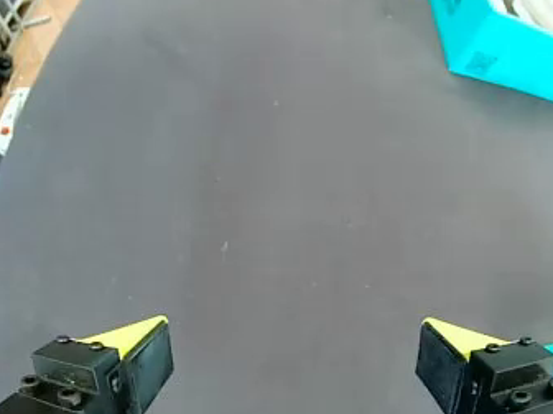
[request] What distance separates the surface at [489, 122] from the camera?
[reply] about 43.0 cm
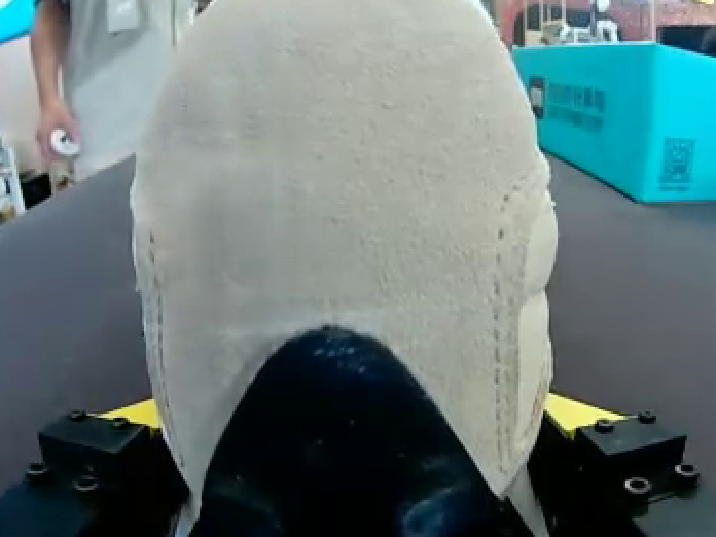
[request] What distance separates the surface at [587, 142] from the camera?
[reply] about 40.1 cm
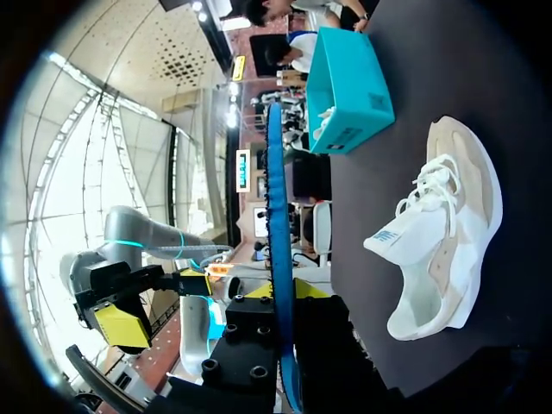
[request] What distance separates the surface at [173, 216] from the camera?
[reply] about 536.6 cm
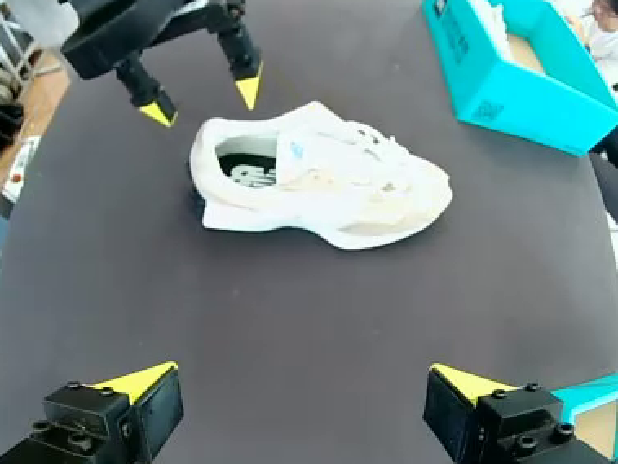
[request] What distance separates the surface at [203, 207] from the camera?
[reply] about 38.6 cm
